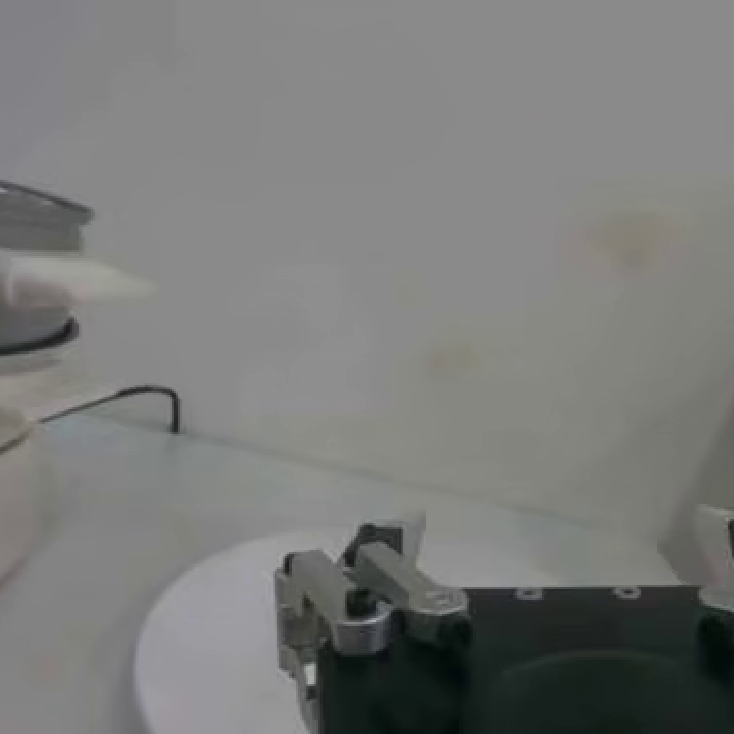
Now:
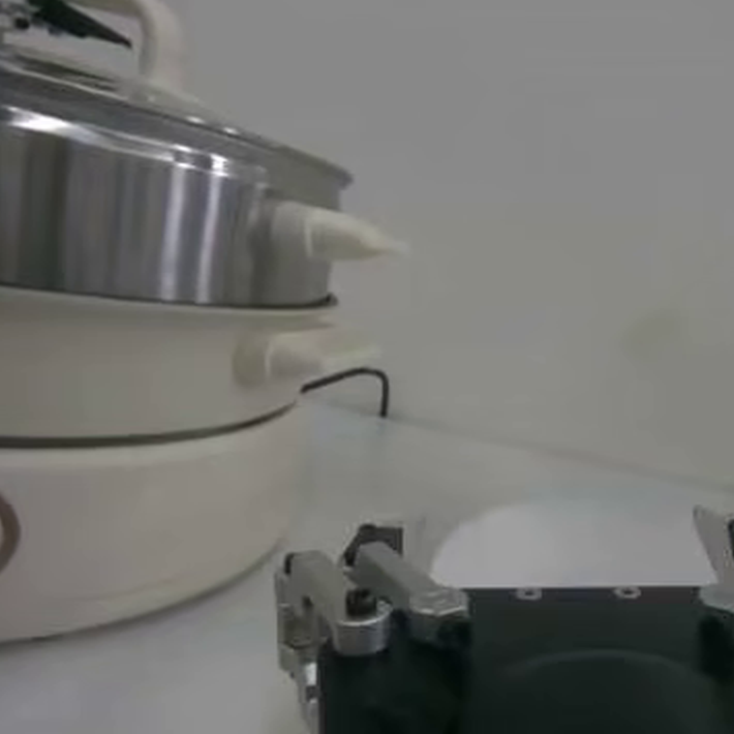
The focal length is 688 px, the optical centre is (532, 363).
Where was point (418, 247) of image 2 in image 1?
[217, 264]
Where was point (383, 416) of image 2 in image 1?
[174, 432]
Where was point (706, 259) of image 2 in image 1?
[501, 294]
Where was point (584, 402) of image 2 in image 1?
[381, 424]
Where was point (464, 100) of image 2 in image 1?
[268, 123]
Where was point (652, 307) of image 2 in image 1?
[449, 336]
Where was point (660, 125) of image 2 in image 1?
[462, 165]
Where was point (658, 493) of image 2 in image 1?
[444, 513]
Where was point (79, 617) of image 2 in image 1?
out of view
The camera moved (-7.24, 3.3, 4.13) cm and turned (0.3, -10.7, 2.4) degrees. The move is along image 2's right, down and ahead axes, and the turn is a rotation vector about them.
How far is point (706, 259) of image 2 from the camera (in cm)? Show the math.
Same point in image 1: (501, 294)
Lens distortion: small
Without the rotation = (501, 294) rotated by (-0.3, 10.7, -2.4) degrees = (627, 296)
Disparity in x = 627 - 706 = -79 px
Pixels from centre = 627 - 532 = 95 px
Depth = (focal length * move right - pixels from centre * move ahead) / disparity = (688 * (-7.24) - 95 * 4.13) / (-79) = (-4981.12 - 392.35) / (-79) = -5373.47 / (-79) = 68.0 cm
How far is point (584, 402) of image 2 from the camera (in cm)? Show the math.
Same point in image 1: (381, 424)
Lens distortion: small
Without the rotation = (381, 424) rotated by (-0.3, 10.7, -2.4) degrees = (514, 430)
Disparity in x = 514 - 584 = -70 px
Pixels from centre = 514 - 532 = -18 px
Depth = (focal length * move right - pixels from centre * move ahead) / disparity = (688 * (-7.24) - (-18) * 4.13) / (-70) = (-4981.12 - (-74.34)) / (-70) = -4906.78 / (-70) = 70.1 cm
